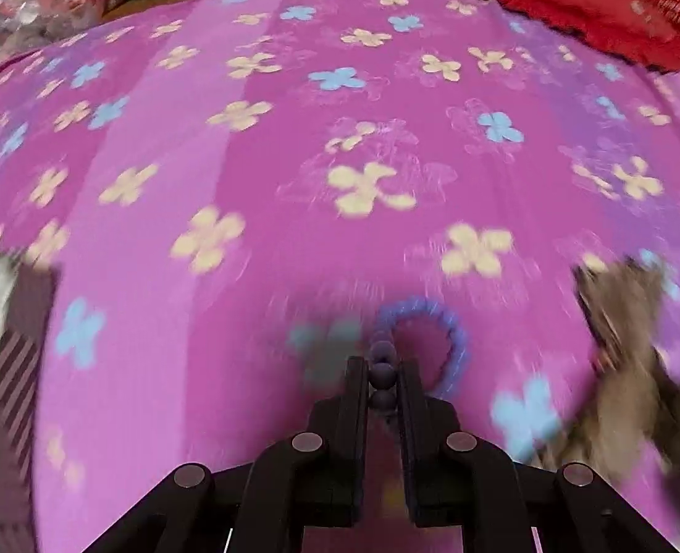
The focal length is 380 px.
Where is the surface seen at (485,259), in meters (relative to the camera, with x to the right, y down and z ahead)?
(0.079, -0.010, 0.196)

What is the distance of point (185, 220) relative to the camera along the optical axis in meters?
0.210

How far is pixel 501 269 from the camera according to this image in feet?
0.634

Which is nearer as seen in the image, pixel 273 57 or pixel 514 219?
pixel 514 219

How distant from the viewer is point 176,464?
0.149 metres

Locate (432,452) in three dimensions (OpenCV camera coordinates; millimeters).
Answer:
(18, 37, 71)

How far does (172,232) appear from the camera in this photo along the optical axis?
0.207 metres

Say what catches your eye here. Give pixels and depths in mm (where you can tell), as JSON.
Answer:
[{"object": "purple bead bracelet", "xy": [434, 345]}, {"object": "pink floral bedspread", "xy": [384, 122], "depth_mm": 247}]

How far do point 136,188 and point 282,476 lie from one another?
0.226 metres

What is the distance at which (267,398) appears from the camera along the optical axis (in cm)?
16.4

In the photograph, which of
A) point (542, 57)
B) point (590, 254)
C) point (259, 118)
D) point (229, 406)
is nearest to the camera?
point (229, 406)

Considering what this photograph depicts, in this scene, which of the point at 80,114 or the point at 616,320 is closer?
the point at 616,320

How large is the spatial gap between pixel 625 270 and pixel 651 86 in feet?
1.064

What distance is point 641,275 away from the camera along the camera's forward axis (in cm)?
19.0

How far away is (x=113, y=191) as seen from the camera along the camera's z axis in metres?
0.224

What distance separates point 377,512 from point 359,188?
0.565 feet

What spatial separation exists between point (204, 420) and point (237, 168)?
15.0 centimetres

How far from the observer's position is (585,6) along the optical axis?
0.330 metres
